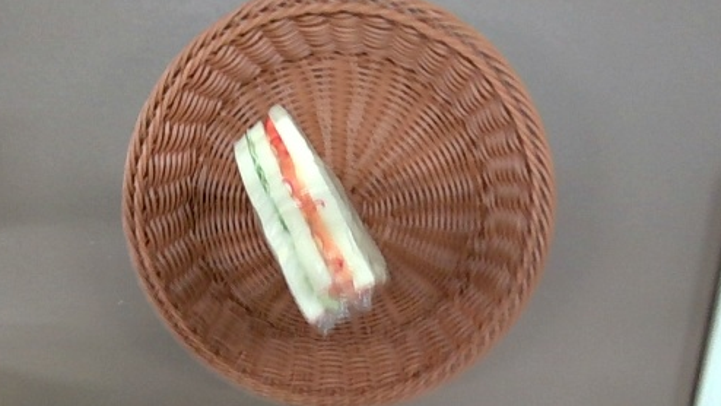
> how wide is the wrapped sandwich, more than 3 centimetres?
yes
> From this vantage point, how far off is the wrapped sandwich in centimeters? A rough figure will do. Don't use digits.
thirty-three centimetres
